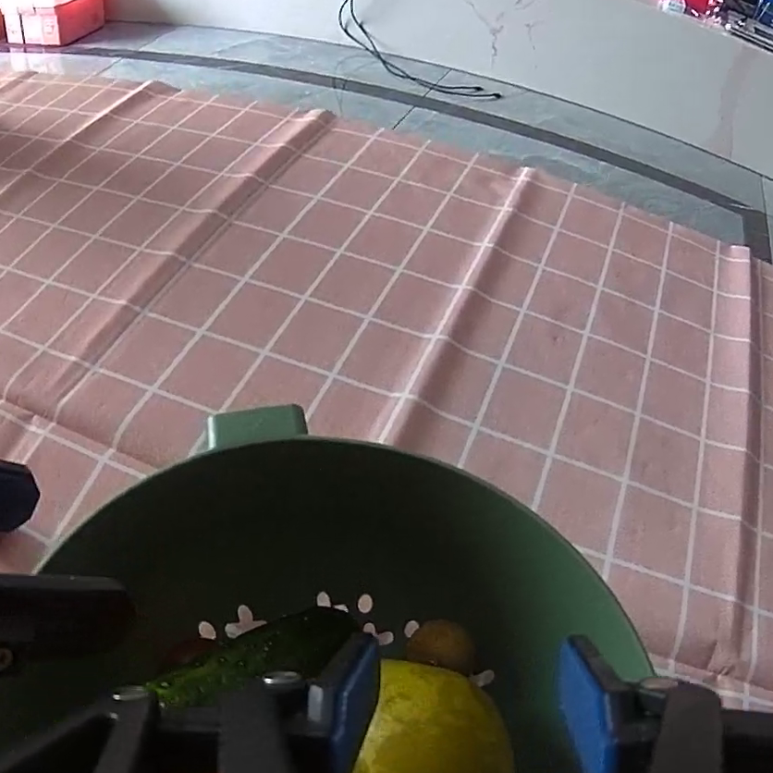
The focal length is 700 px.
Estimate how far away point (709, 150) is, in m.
1.472
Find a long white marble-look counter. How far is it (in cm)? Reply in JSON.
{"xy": [574, 40], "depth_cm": 135.0}
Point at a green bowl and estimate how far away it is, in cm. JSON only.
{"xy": [260, 511], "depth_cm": 22.9}
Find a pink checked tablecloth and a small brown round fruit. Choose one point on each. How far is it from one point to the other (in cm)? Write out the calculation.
Pink checked tablecloth: pixel (483, 306), depth: about 39.2 cm
Small brown round fruit: pixel (443, 643), depth: about 24.2 cm
Gap in the image plane: about 16.0 cm
Depth gap = 39.2 - 24.2 = 15.0 cm
Distance = sqrt(gap in the image plane^2 + depth gap^2) = sqrt(16.0^2 + 15.0^2) = 21.9 cm
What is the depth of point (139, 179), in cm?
41.4
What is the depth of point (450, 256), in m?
0.414
